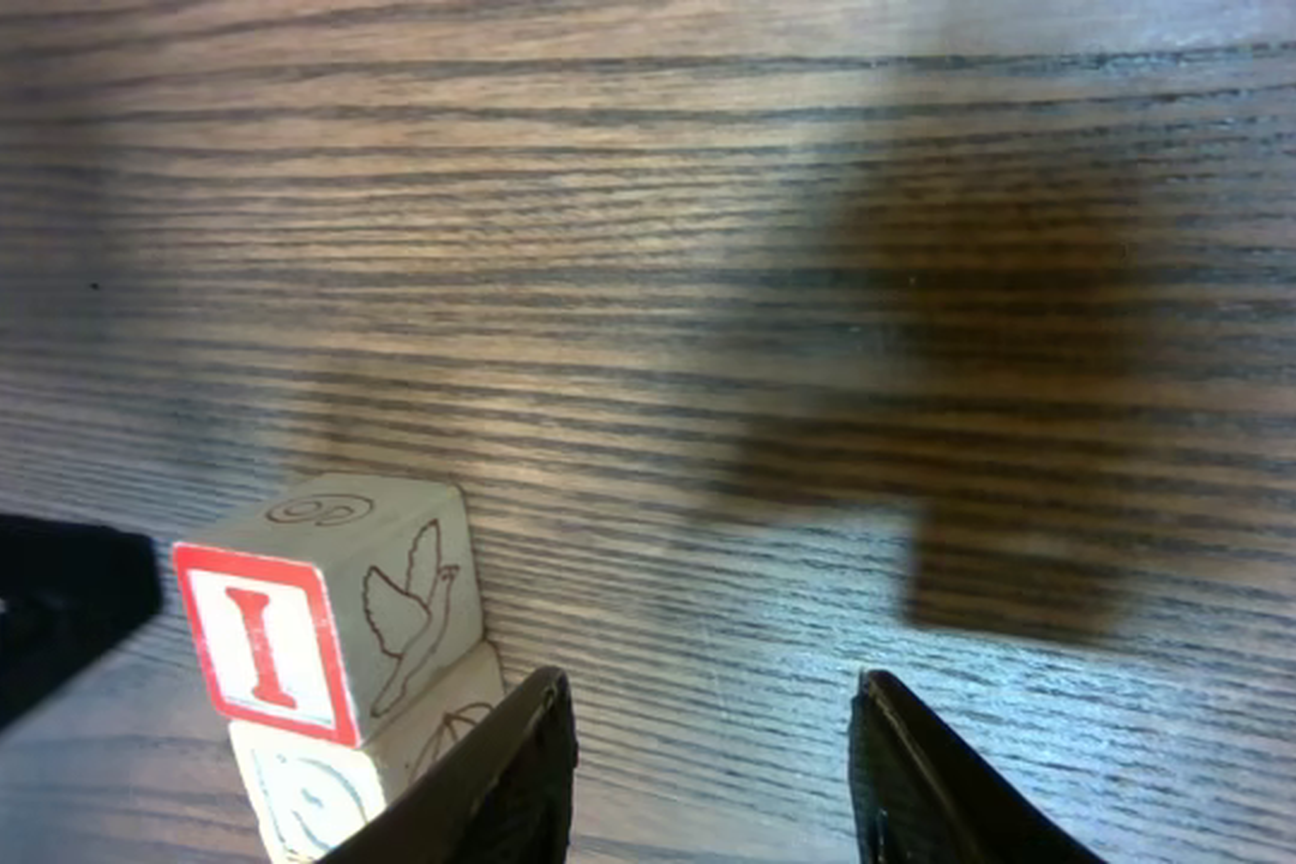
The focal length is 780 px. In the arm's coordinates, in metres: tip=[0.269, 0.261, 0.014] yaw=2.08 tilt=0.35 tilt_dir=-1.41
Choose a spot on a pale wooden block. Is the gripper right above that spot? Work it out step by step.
Pale wooden block: at (327, 579)
Spot straight below the gripper: (760, 617)
Offset right in the image ≈ -0.052 m
Offset up in the image ≈ 0.011 m
Image right, in the arm's axes = (cos(yaw), sin(yaw)) = (cos(2.08), sin(2.08)) = (-0.487, 0.873)
Image up, in the arm's axes = (-sin(yaw), cos(yaw)) = (-0.873, -0.487)
Move = offset right · image right + offset up · image up = -0.052 · (-0.487, 0.873) + 0.011 · (-0.873, -0.487) = (0.016, -0.051) m
New position = tip + move = (0.269, 0.261) + (0.016, -0.051) = (0.285, 0.210) m
Distance to move = √(0.016² + (-0.051)²) = 0.053 m
Lined up (within 0.02 m)? 0.053 ≥ 0.02, so no
